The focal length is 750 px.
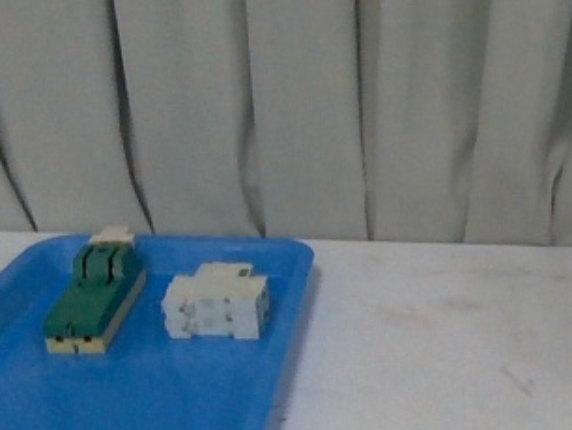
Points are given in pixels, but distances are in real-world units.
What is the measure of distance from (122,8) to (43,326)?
0.274 meters

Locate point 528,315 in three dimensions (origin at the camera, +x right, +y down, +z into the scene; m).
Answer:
(0.209, 0.085, 0.619)

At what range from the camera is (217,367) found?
1.895 ft

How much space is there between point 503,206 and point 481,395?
240 millimetres

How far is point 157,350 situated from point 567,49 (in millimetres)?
430

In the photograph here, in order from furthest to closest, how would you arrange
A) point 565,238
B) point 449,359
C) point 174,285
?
point 565,238, point 174,285, point 449,359

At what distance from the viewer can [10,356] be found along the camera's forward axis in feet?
2.009

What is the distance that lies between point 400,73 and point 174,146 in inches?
8.79

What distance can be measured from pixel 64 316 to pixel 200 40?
26.0 cm

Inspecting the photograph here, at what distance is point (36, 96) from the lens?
73.9 cm

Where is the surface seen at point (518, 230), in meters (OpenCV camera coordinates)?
(0.229, 0.014, 0.717)

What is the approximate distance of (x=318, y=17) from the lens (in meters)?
0.654

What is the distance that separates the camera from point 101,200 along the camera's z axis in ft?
2.576

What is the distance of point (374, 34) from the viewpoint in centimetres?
66.4

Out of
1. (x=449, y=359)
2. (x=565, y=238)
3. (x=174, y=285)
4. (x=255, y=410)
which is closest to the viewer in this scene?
(x=255, y=410)

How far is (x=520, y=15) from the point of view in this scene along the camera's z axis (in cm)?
62.0

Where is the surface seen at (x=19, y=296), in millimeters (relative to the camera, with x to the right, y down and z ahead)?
(-226, 72, 678)

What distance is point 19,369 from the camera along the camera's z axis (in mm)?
595

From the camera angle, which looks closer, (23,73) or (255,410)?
(255,410)

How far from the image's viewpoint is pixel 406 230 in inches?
29.21

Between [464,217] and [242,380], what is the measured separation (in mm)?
294

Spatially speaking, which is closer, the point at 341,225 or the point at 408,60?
the point at 408,60
